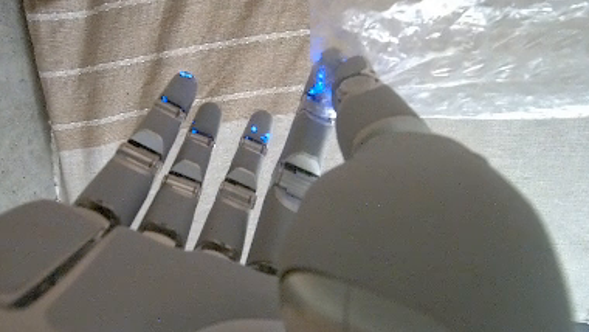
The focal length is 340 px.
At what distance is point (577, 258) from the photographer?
1.01 m

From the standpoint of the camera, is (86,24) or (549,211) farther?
(549,211)

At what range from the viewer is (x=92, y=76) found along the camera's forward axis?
2.323 feet

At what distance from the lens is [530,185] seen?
0.94 metres

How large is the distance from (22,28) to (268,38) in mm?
540

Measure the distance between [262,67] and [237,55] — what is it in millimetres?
61

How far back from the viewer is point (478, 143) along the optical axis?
889 millimetres

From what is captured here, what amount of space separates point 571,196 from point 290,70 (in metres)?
0.75

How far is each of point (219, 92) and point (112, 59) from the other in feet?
0.80

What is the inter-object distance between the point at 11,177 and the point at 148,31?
15.71 inches

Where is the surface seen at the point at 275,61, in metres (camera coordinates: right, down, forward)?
(-0.049, -0.215, 0.771)

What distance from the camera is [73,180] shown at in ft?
2.50

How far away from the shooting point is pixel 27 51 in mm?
684

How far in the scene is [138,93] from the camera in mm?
738

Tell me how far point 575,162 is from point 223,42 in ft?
2.85

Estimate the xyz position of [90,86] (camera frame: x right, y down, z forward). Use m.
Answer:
(-0.459, -0.166, 0.712)

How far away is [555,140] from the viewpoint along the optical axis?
0.91m

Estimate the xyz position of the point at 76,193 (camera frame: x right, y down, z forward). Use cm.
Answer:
(-53.6, 6.1, 77.0)

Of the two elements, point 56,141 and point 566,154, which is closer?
point 56,141

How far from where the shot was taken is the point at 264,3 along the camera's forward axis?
0.73 metres
